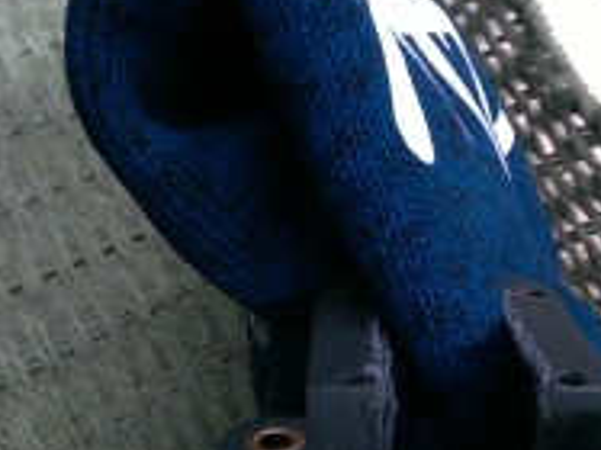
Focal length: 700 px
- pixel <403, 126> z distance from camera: 9 cm.
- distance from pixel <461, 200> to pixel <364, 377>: 3 cm.
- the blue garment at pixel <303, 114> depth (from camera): 9 cm.
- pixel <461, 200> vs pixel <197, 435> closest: Pixel <461, 200>.
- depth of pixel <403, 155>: 9 cm.
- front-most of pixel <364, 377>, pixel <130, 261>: Pixel <364, 377>.
